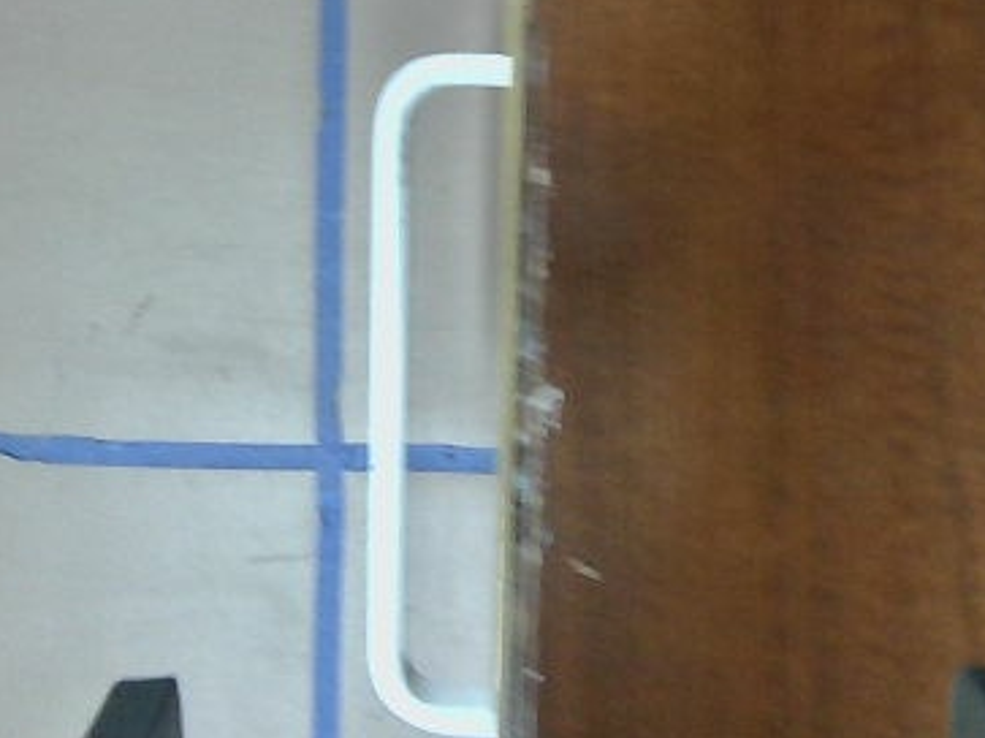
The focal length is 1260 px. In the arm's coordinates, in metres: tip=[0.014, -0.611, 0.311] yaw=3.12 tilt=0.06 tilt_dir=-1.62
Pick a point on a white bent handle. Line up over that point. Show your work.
White bent handle: at (427, 74)
Spot straight below the gripper: (526, 513)
Offset right in the image ~ -0.024 m
Offset up in the image ~ 0.106 m
Image right, in the arm's axes = (cos(yaw), sin(yaw)) = (cos(3.12), sin(3.12)) = (-1.000, 0.022)
Image up, in the arm's axes = (-sin(yaw), cos(yaw)) = (-0.022, -1.000)
Move = offset right * image right + offset up * image up = -0.024 * (-1.000, 0.022) + 0.106 * (-0.022, -1.000) = (0.022, -0.107) m
New position = tip + move = (0.014, -0.611) + (0.022, -0.107) = (0.036, -0.718) m
Distance to move = sqrt(0.022**2 + (-0.107)**2) = 0.109 m
Lined up already (within 0.02 m)? 0.109 >= 0.02, so no
